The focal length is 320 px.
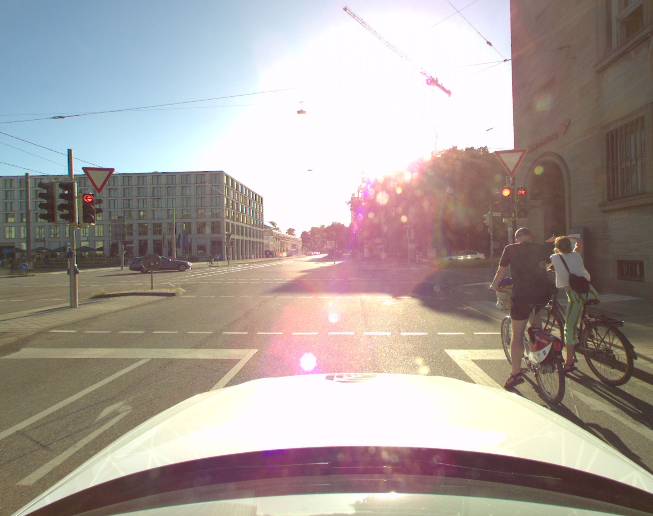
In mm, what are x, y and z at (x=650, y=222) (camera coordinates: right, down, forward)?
(8040, -872, 7462)

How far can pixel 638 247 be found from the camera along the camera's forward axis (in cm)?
782

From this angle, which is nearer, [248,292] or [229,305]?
[229,305]

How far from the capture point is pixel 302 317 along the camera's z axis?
25.8 feet

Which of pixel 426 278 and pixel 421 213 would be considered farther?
pixel 421 213

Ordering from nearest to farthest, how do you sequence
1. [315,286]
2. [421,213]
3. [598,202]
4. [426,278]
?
[598,202] < [315,286] < [426,278] < [421,213]

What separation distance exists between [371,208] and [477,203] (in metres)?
14.0

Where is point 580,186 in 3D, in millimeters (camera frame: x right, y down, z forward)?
(8204, -2289, 9847)

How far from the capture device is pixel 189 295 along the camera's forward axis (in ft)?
39.5

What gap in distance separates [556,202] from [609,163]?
15.0 feet

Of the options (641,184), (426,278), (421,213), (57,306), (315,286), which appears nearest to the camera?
(641,184)

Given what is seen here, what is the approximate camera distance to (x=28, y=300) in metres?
12.6

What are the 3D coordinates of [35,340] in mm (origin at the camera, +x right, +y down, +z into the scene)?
(-5184, 1451, 6177)

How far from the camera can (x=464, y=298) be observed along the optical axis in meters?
10.4

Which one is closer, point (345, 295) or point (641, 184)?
point (641, 184)

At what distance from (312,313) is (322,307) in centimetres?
85

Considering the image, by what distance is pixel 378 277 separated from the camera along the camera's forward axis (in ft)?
62.4

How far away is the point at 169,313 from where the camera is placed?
338 inches

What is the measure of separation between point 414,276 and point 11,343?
1698cm

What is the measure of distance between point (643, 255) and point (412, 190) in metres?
35.9

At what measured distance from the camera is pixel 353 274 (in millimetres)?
21462

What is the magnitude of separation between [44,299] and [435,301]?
47.5ft

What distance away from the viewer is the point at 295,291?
13.0 metres
